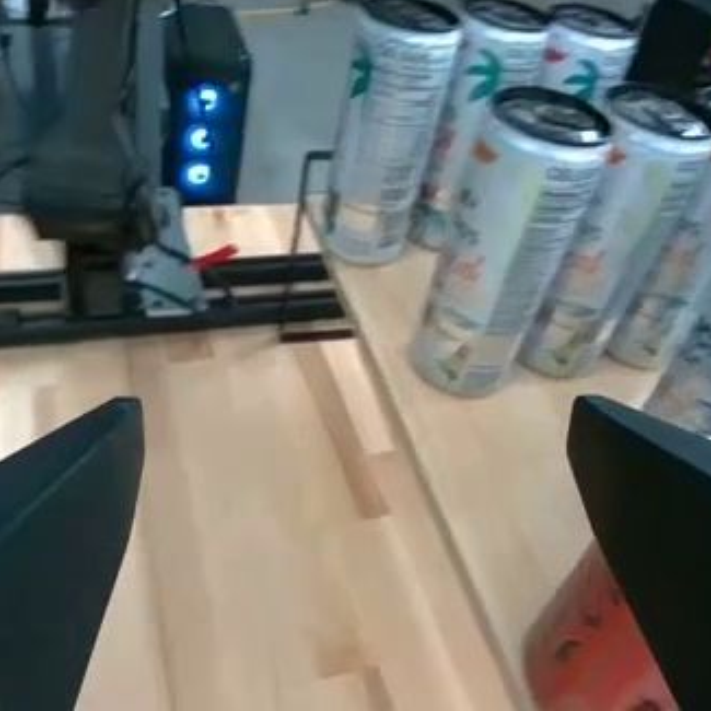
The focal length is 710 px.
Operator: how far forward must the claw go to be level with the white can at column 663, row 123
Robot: 23 cm
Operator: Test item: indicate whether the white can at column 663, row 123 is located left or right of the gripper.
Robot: right
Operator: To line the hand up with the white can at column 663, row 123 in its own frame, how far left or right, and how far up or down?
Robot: 15 cm right and 2 cm up
